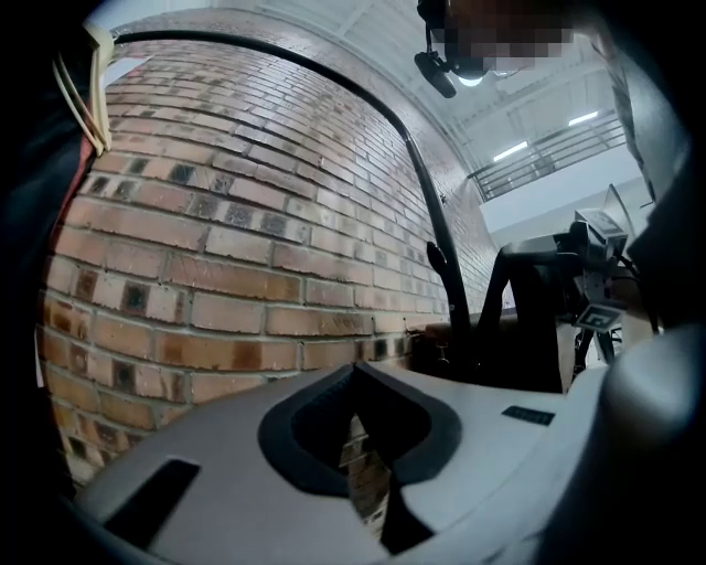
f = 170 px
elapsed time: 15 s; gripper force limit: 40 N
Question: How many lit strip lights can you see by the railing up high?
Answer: I can see two lit strip lights near the railing.

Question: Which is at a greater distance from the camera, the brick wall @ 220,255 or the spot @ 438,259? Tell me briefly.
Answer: Probably the brick wall.

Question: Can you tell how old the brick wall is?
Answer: No, I can't tell the wall's age from this photo.

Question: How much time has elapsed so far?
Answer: So far, 15 seconds have elapsed.

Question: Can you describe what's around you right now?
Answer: I'm facing a wall of reddish-brown and tan bricks, with a curved black pole arching in front of it and my grey and black gripper at the bottom of the view. On the right there is some black equipment, and a person whose face is blurred out is at the top. Above are a pale ceiling, bright lights and a railing.

